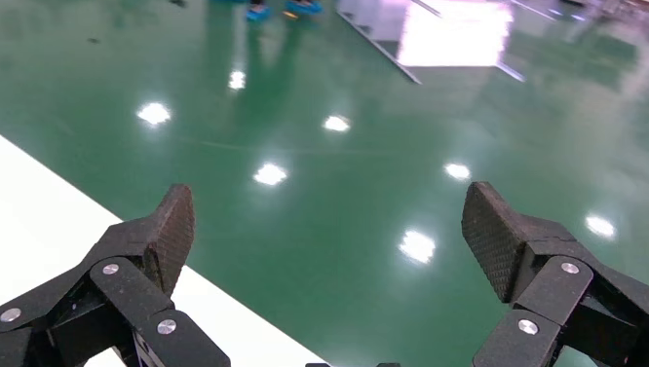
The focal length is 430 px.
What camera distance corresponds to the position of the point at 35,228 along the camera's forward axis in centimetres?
57.5

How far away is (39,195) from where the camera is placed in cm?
61.7

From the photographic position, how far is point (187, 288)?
54.0 centimetres

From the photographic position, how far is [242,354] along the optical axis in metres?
0.488

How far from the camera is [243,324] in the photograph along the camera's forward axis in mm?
515

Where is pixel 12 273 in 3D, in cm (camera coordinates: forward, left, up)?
(52.0, 39.8, -11.4)

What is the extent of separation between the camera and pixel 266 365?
481mm

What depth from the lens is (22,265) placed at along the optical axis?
1.741ft

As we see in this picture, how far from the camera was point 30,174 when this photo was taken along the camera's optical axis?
0.646 metres

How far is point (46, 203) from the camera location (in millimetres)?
607
